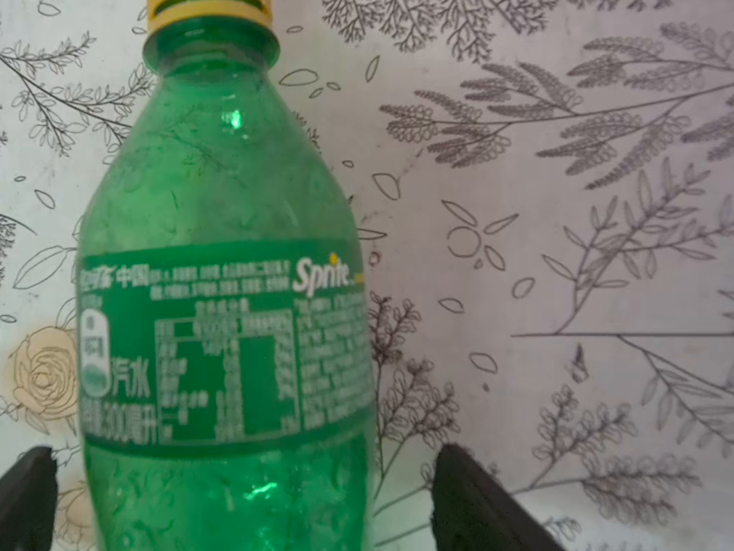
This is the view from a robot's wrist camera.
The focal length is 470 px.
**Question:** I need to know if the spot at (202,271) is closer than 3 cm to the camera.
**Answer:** No

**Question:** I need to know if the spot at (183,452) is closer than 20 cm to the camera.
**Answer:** Yes

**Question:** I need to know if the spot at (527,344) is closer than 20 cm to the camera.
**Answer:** Yes

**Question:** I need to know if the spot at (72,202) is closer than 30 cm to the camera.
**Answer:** Yes

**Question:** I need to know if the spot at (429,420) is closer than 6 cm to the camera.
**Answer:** No

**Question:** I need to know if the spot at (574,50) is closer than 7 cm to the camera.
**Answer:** No

